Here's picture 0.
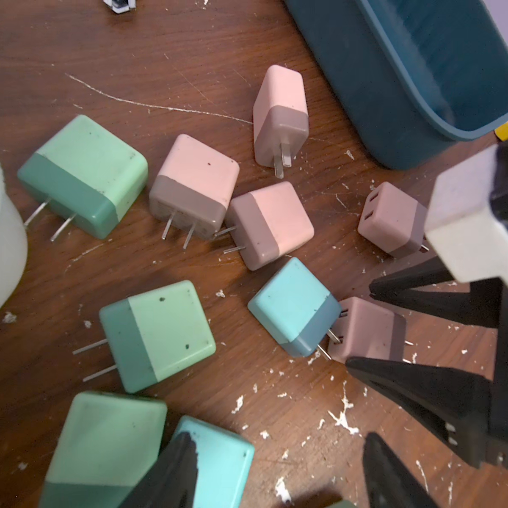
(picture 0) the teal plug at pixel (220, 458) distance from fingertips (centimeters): 5.9
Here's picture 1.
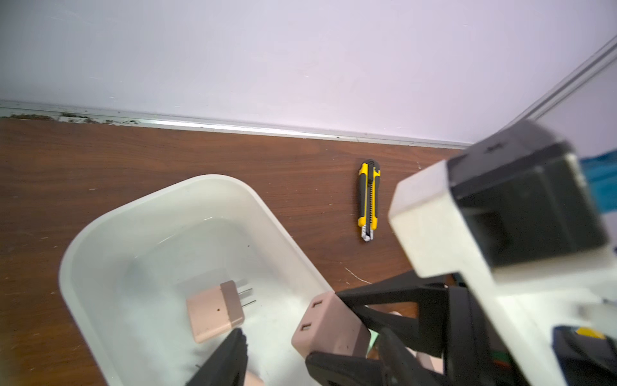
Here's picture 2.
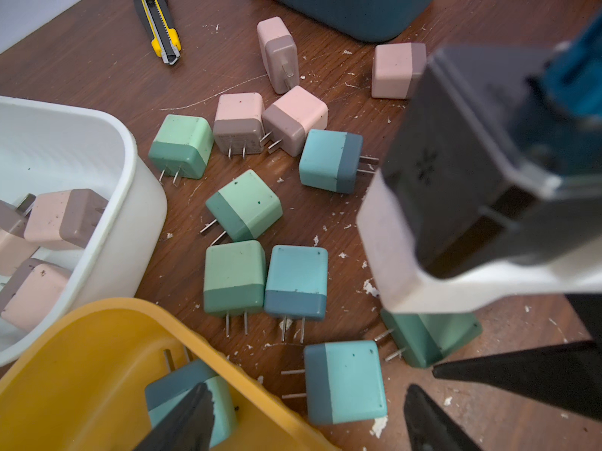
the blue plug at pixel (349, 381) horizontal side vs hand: right
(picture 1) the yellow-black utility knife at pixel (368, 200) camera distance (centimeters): 36.7
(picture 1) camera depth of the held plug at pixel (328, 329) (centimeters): 14.1
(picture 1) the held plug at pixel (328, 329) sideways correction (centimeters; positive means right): 1.3
